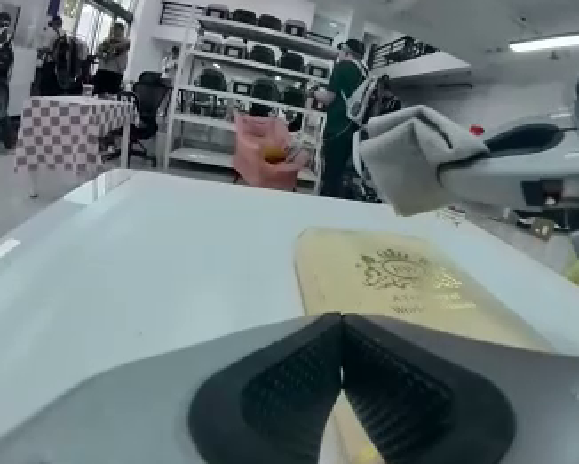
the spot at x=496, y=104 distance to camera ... 4.12 m
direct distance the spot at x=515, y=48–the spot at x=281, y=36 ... 3.05 m
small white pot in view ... nope
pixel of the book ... x=412, y=281
